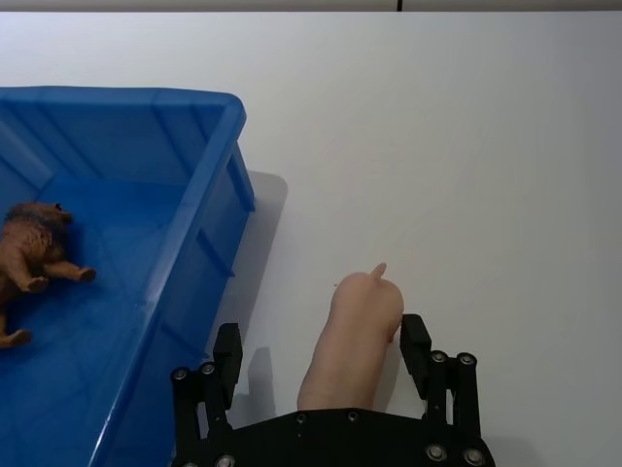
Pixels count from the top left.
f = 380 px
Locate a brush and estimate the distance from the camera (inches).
I'd need a view that shows the brush, and this one doesn't.
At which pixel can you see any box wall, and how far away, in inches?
x=218, y=209, 7.7 inches
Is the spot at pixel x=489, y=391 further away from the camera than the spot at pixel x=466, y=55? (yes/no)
no
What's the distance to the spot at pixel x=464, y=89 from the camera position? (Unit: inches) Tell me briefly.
It's 11.3 inches away.
